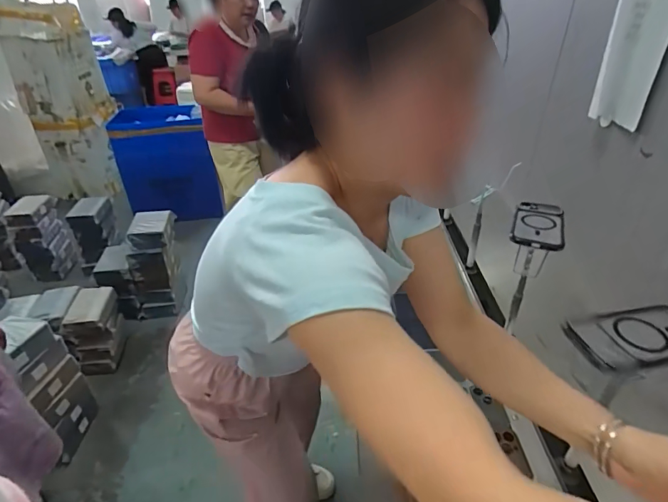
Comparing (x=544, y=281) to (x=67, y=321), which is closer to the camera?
(x=544, y=281)

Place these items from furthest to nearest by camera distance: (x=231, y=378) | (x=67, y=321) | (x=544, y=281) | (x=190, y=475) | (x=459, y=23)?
(x=67, y=321) > (x=190, y=475) > (x=544, y=281) > (x=231, y=378) > (x=459, y=23)

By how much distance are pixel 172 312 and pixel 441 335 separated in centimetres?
188.5

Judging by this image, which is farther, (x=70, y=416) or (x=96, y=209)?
(x=96, y=209)

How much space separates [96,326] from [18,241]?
1054 millimetres

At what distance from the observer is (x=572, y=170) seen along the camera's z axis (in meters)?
0.903

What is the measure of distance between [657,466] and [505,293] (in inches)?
24.48

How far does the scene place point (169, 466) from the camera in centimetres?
149.5

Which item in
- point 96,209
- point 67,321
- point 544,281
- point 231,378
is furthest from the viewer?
point 96,209

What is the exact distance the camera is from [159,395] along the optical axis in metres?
1.729

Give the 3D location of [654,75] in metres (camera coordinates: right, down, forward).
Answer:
(0.544, -0.297, 0.693)

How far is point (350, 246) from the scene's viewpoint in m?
0.366

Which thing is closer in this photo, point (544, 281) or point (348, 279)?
point (348, 279)

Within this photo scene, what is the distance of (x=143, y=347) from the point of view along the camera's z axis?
192.7 centimetres

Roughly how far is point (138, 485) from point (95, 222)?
58.82 inches

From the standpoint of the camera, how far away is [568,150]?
2.956ft

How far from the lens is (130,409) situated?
171.6cm

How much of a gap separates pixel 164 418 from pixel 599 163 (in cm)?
170.6

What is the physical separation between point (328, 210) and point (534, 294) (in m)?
0.741

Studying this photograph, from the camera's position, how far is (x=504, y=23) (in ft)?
4.993

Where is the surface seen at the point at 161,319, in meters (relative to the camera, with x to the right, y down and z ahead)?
(-0.920, 0.362, 2.170)

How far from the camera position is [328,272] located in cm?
33.8

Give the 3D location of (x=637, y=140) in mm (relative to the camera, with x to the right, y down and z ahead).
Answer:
(559, -204, 749)
